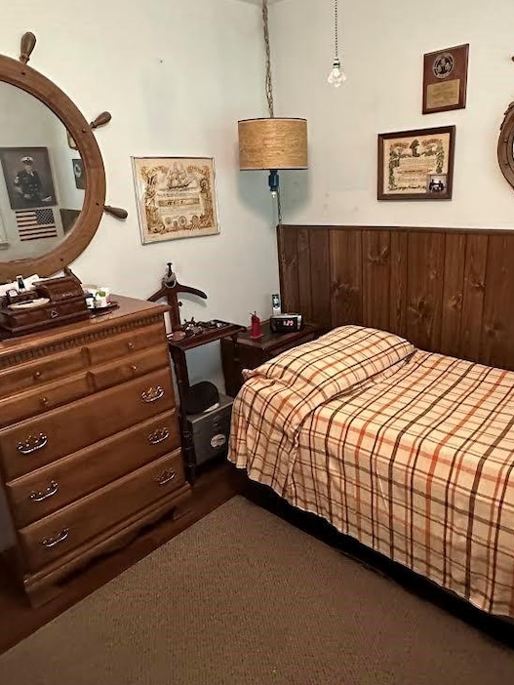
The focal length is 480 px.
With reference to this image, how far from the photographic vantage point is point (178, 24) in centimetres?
243

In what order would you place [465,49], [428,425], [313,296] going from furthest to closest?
[313,296]
[465,49]
[428,425]

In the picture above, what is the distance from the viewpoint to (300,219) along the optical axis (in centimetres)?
302

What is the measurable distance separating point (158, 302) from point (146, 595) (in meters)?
1.38

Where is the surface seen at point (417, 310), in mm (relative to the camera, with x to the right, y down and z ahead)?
(873, -172, 2594)

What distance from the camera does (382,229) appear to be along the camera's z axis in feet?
8.61

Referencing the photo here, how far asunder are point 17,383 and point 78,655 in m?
0.93

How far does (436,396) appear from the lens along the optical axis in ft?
6.71

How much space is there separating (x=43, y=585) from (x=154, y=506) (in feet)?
1.64

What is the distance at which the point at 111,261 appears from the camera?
7.74 ft

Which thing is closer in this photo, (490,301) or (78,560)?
(78,560)

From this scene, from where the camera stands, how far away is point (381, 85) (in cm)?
245

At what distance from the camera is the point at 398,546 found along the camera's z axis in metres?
1.73

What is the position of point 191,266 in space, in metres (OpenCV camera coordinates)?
(-0.37, -0.42, 2.71)

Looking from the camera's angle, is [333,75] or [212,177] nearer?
[333,75]

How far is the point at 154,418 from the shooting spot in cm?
208

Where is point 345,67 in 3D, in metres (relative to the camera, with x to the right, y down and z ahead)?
(0.48, -1.48, 2.57)

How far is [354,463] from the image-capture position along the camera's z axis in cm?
180

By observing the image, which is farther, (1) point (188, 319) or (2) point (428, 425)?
(1) point (188, 319)

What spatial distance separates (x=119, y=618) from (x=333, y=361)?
4.31ft

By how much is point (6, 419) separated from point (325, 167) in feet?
6.99

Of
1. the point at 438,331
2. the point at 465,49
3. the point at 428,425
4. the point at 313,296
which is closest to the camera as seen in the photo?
the point at 428,425

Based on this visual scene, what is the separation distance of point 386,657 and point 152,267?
6.45 feet
